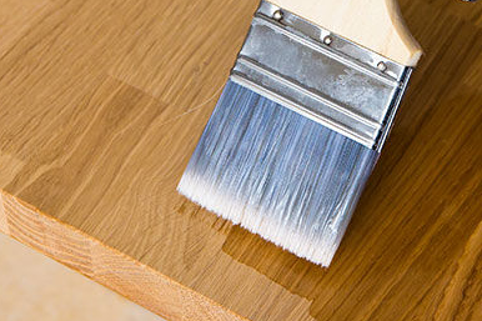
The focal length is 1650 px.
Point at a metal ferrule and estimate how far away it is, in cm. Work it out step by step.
Pixel: (320, 75)
Edges: (247, 38), (393, 113)
Apparent size = √((393 − 247)² + (113 − 38)²) = 164 px
True size ≈ 7.2 cm
Distance = focal length × true size ÷ apparent size = 1650 × 7.2 ÷ 164 = 72.4 cm
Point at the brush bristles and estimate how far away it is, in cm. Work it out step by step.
Pixel: (277, 174)
Edges: (202, 134), (350, 216)
Apparent size = √((350 − 202)² + (216 − 134)²) = 169 px
True size ≈ 7.5 cm
Distance = focal length × true size ÷ apparent size = 1650 × 7.5 ÷ 169 = 73.2 cm
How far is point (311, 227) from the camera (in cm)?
72.6
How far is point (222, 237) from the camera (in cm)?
73.7
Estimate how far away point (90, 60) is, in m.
0.78
